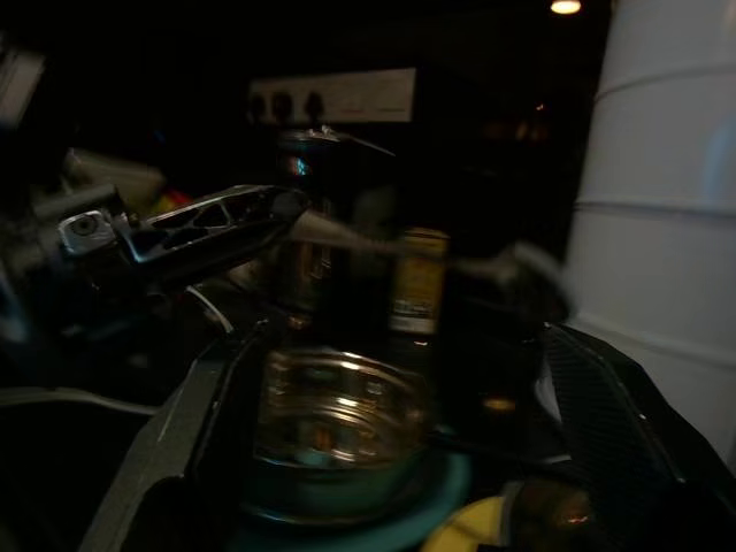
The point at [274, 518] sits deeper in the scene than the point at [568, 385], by 14.1 cm.
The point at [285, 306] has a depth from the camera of 59.5 cm.
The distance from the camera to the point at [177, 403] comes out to 7.6 cm.
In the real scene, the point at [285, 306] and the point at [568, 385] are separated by 52.1 cm, point to point.
